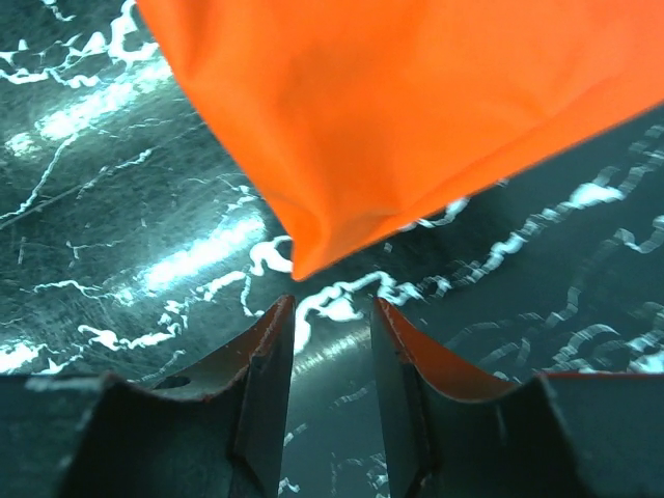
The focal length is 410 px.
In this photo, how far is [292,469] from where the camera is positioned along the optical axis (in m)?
0.25

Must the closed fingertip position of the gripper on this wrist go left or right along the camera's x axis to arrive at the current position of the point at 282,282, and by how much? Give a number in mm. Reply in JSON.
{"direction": "left", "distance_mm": 28}

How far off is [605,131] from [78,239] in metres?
0.29

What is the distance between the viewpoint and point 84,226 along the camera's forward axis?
20.9 centimetres

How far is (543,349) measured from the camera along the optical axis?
246 millimetres

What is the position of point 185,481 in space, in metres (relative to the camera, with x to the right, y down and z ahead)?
(-0.020, 0.030, 0.052)

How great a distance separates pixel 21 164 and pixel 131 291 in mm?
82

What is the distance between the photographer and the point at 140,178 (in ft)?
0.68

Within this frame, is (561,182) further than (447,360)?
Yes

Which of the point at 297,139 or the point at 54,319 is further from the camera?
the point at 54,319

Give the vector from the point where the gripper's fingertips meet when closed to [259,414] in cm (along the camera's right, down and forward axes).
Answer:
(-1.4, 1.3, -6.8)

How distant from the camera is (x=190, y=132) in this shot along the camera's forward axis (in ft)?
0.67

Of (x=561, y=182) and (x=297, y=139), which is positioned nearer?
(x=297, y=139)

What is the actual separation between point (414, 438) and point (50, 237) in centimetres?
21.7

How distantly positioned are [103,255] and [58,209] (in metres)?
0.03

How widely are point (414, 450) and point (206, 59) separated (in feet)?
0.45

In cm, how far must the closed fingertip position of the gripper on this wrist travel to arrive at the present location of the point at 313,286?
7.7

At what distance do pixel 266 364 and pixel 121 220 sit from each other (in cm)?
16.1

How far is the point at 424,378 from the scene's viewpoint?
0.08 m

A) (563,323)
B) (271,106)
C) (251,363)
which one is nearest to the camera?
(251,363)

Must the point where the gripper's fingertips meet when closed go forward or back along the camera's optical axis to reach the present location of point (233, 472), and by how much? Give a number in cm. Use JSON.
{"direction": "back", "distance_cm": 8.3}

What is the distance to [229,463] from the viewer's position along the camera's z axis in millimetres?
62

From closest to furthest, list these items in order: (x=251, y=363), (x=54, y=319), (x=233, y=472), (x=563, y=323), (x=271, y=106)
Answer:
(x=233, y=472) < (x=251, y=363) < (x=271, y=106) < (x=54, y=319) < (x=563, y=323)

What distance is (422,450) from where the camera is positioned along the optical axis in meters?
0.07

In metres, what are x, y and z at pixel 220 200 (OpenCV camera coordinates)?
(-0.061, -0.028, 0.213)

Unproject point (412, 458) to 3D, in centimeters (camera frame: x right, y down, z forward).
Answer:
(1.4, 3.7, 7.3)

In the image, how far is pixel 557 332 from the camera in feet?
0.80
